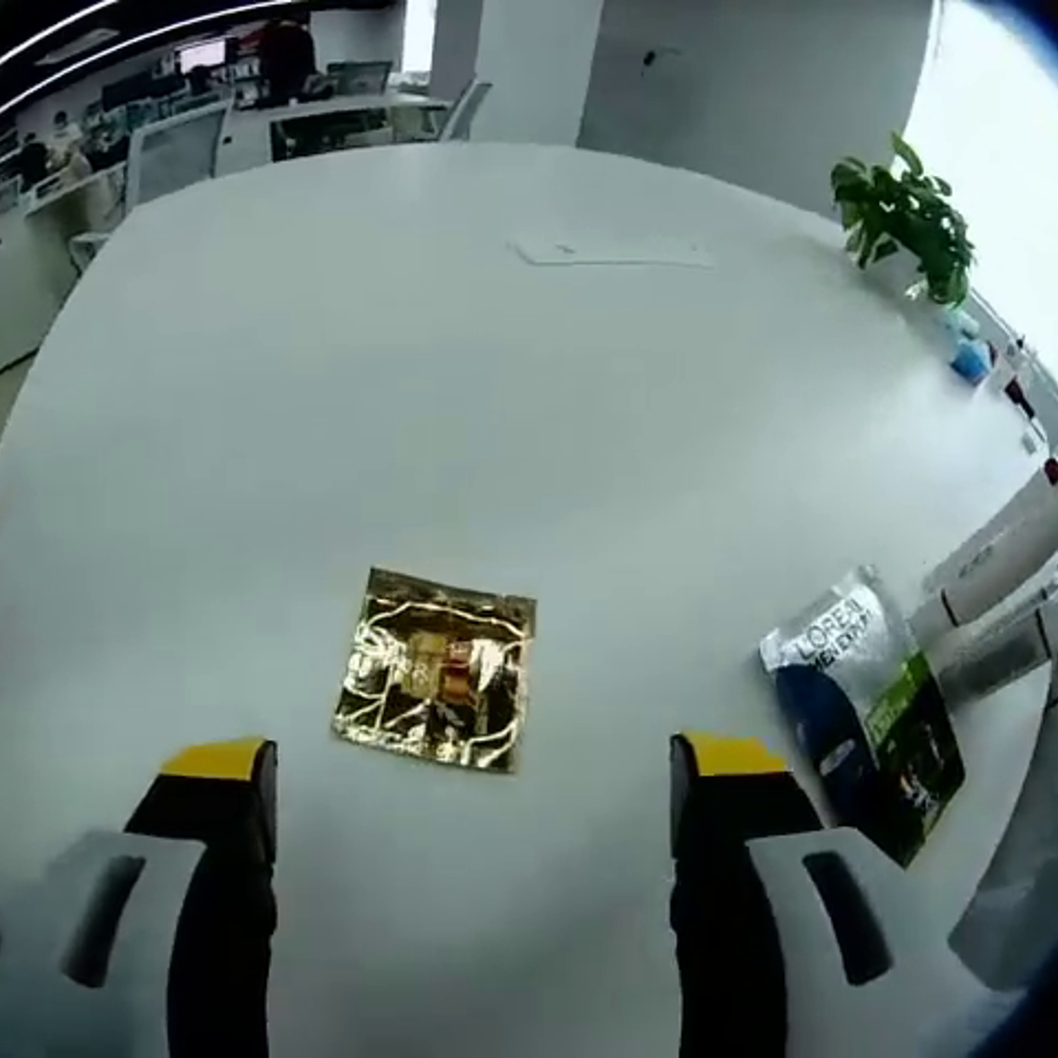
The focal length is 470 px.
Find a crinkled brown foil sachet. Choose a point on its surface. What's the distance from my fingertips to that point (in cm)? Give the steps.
Where the fingertips would meet: pixel (466, 707), depth ≈ 12.4 cm
Crinkled brown foil sachet: pixel (435, 673), depth ≈ 15.8 cm
Ahead = object depth - fingertip depth = 15.8 - 12.4 = 3.4 cm
Right of the fingertips ≈ -1.2 cm
Down from the fingertips ≈ 0.1 cm
Distance = √(ahead² + right² + down²) = √(3.4² + (-1.2)² + 0.1²) = 3.6 cm
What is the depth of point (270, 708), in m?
0.146
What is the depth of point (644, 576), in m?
0.185
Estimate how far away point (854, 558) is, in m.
0.199
